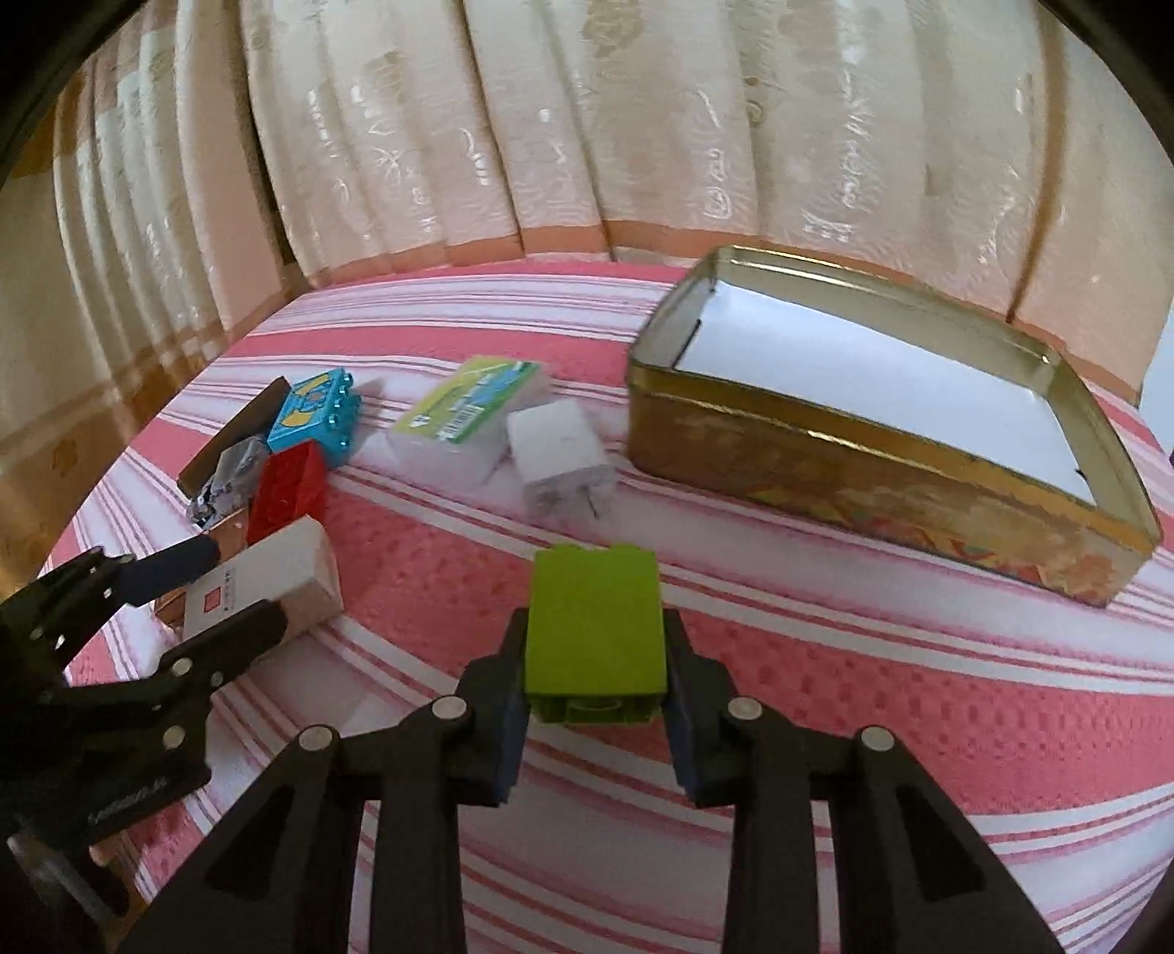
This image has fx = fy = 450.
the green brick aperture needed	0.031 metres
the open gold tin range from camera	0.141 metres
viewer distance to the curtain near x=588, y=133	0.327 metres
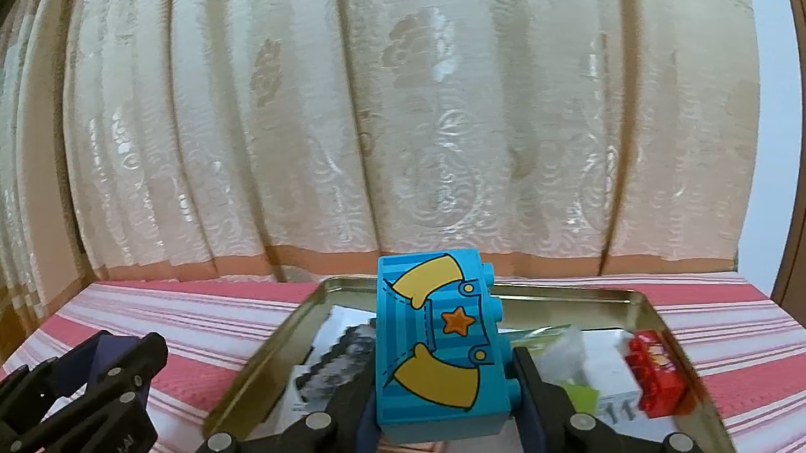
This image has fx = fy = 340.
the turquoise toy brick aperture needed	0.042 metres
the turquoise toy brick range from camera	0.102 metres
viewer distance to the red toy	0.187 metres
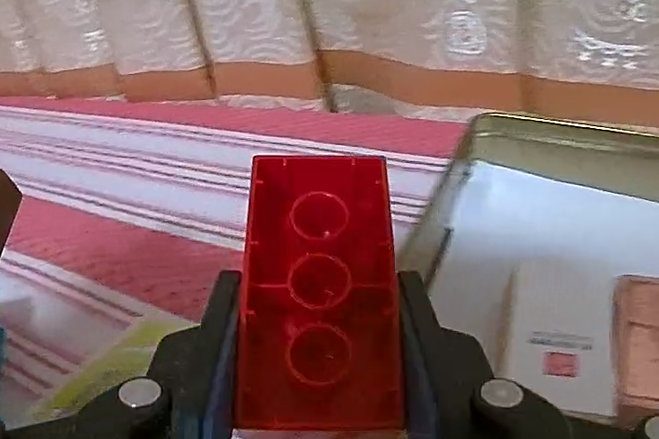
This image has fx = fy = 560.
the translucent red brick aperture needed	0.032 metres
the translucent red brick range from camera	0.109 metres
viewer distance to the white box	0.178 metres
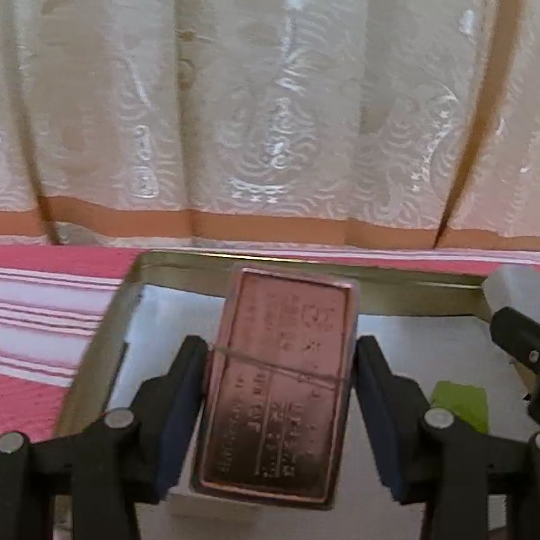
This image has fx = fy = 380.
the embossed metal case aperture needed	0.040 metres
the cream patterned curtain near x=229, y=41 range from camera	0.276 metres
viewer distance to the white plug-in charger	0.161 metres
